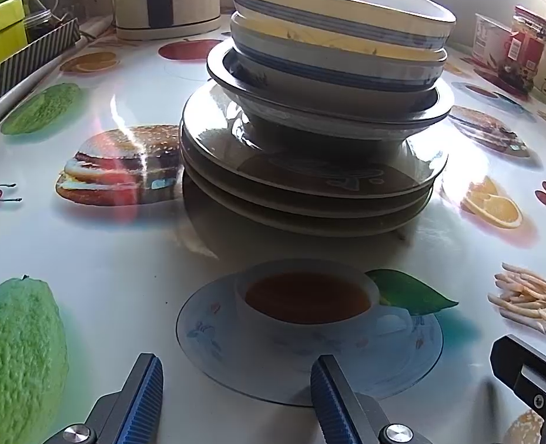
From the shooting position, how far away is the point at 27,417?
9.6 cm

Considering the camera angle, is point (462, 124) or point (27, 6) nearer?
point (462, 124)

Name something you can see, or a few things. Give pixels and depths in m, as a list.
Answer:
- plates (307, 184): 0.150 m
- stacked bowls (340, 37): 0.125 m

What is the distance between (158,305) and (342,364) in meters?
0.077

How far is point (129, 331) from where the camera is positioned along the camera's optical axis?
0.129 m

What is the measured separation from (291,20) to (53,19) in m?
0.490

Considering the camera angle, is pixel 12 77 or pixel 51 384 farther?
pixel 12 77

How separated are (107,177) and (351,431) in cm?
18.4

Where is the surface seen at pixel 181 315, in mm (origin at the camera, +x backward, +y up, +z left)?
(-136, -37, 36)

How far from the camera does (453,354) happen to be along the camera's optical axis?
0.132m

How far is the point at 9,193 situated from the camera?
182 mm

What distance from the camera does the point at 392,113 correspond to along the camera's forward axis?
5.85 inches

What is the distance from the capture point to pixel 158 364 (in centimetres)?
11.0

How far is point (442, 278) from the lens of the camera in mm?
162

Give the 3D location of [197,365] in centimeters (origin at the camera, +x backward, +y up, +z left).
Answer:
(-12.2, -5.2, 2.7)

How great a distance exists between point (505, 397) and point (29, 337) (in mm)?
206

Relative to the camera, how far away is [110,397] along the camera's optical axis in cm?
8.4

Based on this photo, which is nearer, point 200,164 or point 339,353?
point 339,353
